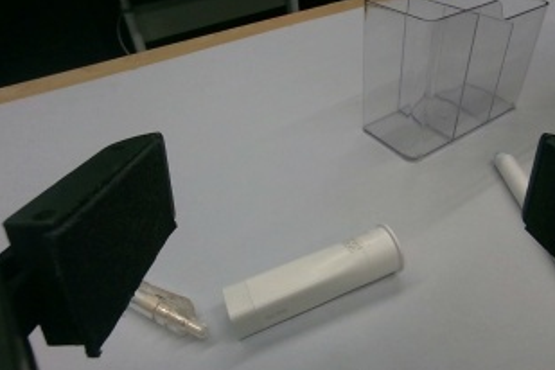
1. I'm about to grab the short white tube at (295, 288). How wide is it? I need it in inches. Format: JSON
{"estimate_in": 0.9}
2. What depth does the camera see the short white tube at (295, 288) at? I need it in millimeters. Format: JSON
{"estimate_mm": 184}
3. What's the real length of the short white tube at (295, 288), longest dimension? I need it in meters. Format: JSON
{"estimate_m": 0.088}
